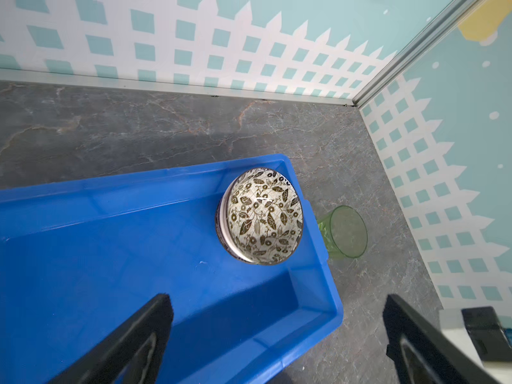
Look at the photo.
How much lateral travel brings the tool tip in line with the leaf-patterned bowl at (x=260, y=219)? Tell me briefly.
Something like 0.8 inches to the left.
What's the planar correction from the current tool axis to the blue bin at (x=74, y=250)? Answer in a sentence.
Move the gripper 9.7 inches to the left and 3.8 inches down.
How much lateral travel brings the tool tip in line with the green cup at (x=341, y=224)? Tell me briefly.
Something like 4.4 inches to the right.
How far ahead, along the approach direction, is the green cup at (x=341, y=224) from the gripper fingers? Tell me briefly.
Estimated 9.0 inches.
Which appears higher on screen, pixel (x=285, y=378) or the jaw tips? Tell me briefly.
The jaw tips are higher in the photo.
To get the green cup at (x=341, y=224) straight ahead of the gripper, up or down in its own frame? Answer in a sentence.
You'd move down.
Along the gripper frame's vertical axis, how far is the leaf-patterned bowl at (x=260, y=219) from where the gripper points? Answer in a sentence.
Go 3.9 inches down.
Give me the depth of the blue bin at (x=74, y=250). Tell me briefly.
About 10.4 inches.
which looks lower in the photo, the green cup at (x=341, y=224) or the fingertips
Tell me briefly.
In the photo, the fingertips appear lower than the green cup at (x=341, y=224).
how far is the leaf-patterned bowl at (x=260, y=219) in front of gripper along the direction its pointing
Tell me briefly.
Close to 8.1 inches.
